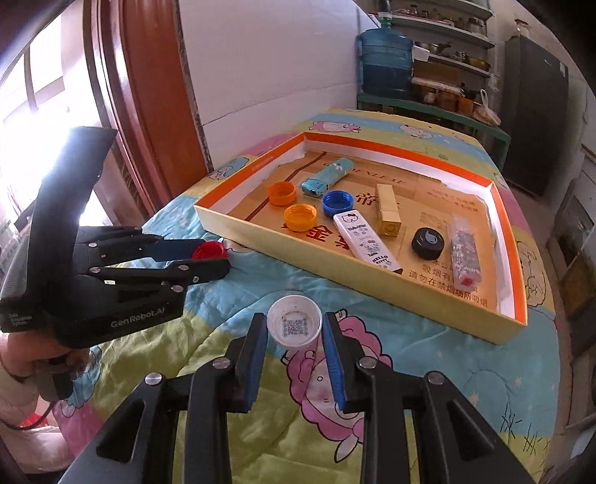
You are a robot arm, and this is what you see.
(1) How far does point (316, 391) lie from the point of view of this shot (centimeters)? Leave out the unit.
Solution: 11.8
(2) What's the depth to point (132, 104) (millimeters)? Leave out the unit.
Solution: 188
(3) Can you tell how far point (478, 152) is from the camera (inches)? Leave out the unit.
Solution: 14.8
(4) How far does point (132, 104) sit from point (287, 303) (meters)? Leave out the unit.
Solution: 0.315
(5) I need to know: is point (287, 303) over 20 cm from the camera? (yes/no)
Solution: no
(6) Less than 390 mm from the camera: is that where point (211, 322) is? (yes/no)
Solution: yes
